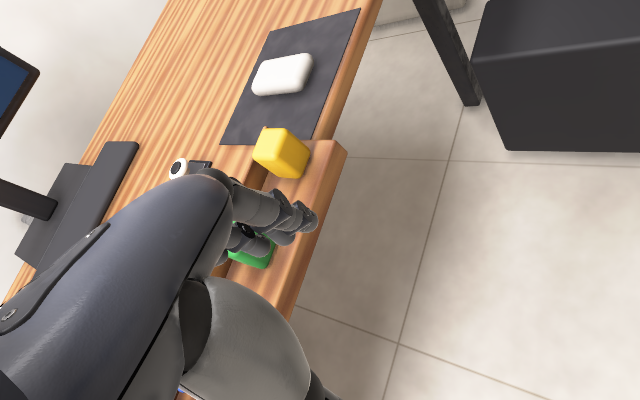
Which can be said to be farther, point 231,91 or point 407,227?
point 407,227

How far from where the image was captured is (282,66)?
0.647m

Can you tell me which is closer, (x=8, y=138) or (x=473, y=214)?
(x=473, y=214)

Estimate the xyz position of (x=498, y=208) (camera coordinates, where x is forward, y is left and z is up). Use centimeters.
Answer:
(112.5, -51.8, -2.5)

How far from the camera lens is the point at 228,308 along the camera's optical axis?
9.5 centimetres

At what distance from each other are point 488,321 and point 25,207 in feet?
3.951

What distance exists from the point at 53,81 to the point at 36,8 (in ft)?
0.794

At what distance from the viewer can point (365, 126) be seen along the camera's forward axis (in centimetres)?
155.8

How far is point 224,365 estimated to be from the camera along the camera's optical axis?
9.2 cm

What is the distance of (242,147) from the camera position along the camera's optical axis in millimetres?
669

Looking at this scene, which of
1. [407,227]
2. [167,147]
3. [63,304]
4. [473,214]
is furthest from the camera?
[407,227]

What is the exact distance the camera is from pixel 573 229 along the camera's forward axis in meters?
0.996

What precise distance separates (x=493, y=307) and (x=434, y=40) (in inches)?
29.43

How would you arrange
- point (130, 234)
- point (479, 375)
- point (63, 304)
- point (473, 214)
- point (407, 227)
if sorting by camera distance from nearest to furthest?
1. point (63, 304)
2. point (130, 234)
3. point (479, 375)
4. point (473, 214)
5. point (407, 227)

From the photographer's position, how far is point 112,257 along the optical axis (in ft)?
0.288

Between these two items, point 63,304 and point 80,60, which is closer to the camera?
point 63,304

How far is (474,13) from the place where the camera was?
147.9 cm

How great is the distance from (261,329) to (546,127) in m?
1.068

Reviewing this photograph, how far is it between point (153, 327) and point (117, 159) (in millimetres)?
930

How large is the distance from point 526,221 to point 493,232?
0.090m

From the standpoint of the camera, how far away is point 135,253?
0.090 meters

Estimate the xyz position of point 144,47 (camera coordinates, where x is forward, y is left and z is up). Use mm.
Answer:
(1182, 535, 465)

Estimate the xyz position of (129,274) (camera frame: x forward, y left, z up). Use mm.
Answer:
(85, 42, -16)
